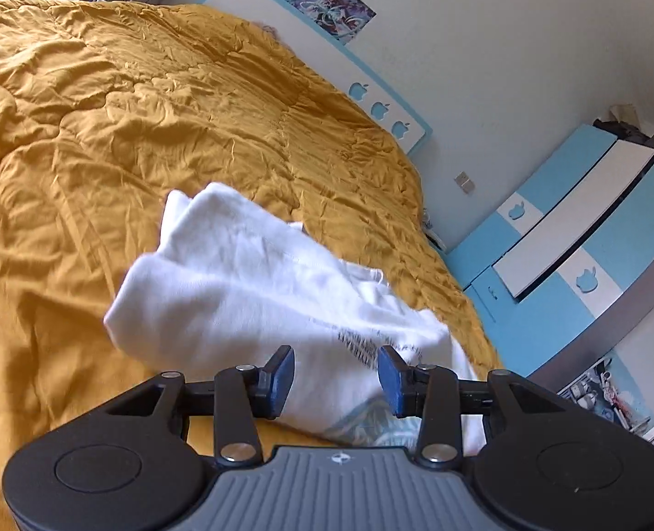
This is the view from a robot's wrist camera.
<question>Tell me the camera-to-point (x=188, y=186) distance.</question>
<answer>0.36 m</answer>
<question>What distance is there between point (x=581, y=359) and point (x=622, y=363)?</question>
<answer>0.38 m</answer>
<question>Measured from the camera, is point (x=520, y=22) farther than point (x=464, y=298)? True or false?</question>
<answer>true</answer>
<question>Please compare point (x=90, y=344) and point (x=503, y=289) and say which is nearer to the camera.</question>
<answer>point (x=90, y=344)</answer>
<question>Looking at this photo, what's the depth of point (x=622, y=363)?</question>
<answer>1.45 m</answer>
